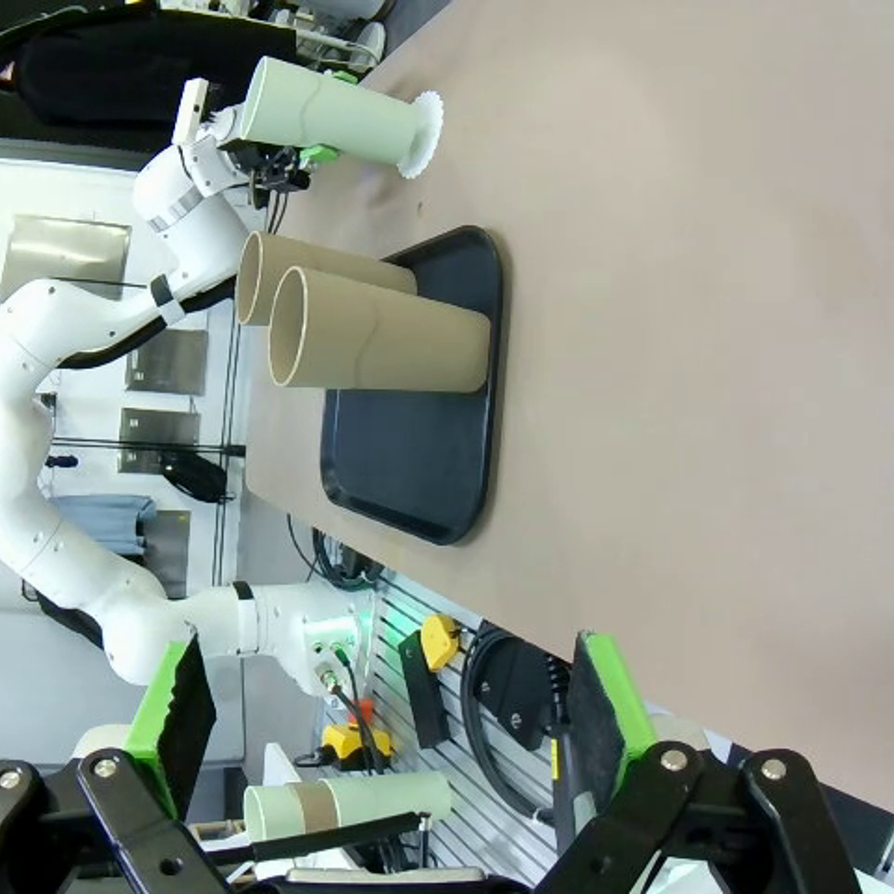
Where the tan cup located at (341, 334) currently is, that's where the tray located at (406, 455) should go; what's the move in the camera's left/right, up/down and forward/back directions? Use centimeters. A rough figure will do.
Left 5 cm; up 8 cm; back 19 cm
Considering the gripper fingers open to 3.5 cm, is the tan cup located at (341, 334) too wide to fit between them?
Yes
